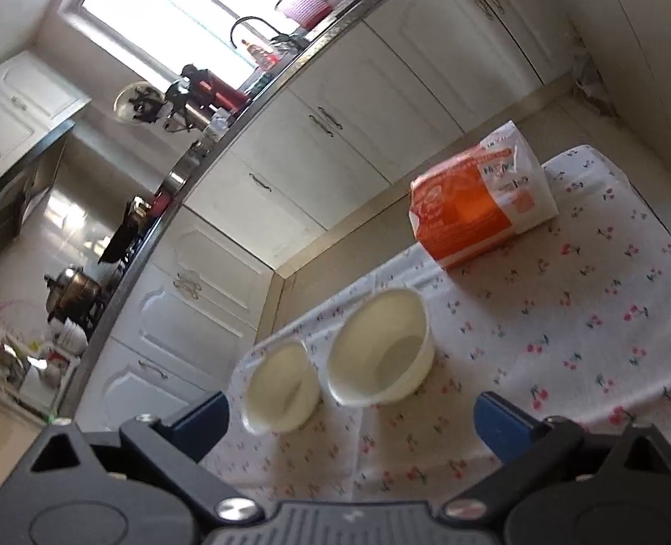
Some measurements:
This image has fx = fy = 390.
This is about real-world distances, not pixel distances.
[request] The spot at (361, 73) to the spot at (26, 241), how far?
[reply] 1.66 metres.
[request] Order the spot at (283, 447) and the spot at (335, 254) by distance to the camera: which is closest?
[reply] The spot at (283, 447).
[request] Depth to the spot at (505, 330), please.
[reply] 0.26 metres.
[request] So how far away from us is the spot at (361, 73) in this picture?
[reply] 1.24 metres.
